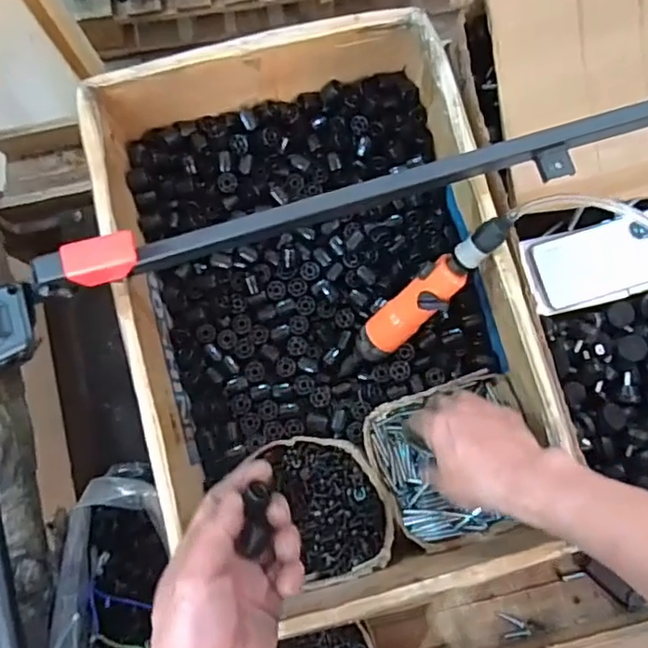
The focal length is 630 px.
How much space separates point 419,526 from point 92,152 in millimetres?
473

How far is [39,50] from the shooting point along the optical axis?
1043 mm

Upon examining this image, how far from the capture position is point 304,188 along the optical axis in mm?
691

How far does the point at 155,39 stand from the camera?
149.4cm

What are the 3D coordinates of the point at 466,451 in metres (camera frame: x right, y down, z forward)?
(0.117, 0.104, 0.511)

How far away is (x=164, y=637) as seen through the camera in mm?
402

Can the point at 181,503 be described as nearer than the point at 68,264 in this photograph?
No

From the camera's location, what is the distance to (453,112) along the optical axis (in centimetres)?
57.5

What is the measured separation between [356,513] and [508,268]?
28.1 centimetres

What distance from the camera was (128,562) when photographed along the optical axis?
63.6cm

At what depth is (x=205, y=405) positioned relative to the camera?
2.154 feet

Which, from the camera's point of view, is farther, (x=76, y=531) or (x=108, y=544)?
(x=108, y=544)

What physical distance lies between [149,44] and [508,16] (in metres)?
1.129

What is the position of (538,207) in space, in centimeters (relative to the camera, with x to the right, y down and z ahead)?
(17.7, -9.6, 50.7)

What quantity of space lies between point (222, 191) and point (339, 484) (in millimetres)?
330

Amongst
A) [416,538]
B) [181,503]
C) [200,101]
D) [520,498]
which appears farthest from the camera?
[200,101]

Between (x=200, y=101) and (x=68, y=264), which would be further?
(x=200, y=101)

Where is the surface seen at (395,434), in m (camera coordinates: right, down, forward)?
(0.075, 0.116, 0.659)

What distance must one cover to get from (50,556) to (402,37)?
24.37 inches

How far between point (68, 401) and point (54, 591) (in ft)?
0.858

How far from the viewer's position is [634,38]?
0.629 meters

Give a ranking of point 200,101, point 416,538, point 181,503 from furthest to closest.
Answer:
point 200,101, point 416,538, point 181,503

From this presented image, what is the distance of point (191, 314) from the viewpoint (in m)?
0.668
